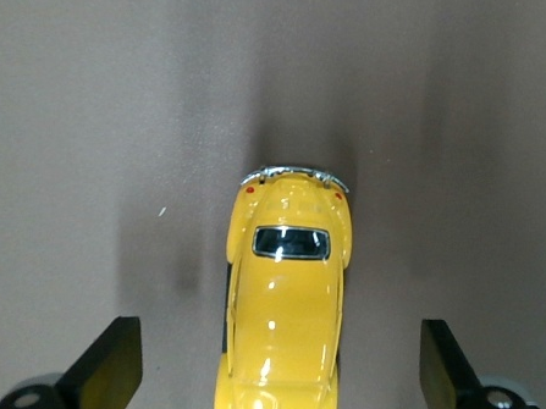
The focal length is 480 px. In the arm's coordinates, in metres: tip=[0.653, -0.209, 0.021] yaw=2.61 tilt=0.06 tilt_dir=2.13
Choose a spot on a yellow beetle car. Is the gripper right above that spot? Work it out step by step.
Yellow beetle car: pixel (283, 308)
Going straight down, the gripper lands at: (283, 328)
Offset right in the image ≈ 0.000 m
Offset up in the image ≈ 0.013 m
Image right, in the arm's axes = (cos(yaw), sin(yaw)) = (cos(2.61), sin(2.61)) = (-0.862, 0.507)
Image up, in the arm's axes = (-sin(yaw), cos(yaw)) = (-0.507, -0.862)
Move = offset right × image right + offset up × image up = 0.000 × (-0.862, 0.507) + 0.013 × (-0.507, -0.862) = (-0.007, -0.011) m
Target = tip + move = (0.653, -0.209) + (-0.007, -0.011) = (0.646, -0.220) m
Distance to move = √((-0.007)² + (-0.011)²) = 0.013 m
Lined up (within 0.02 m)? 0.013 < 0.02, so yes
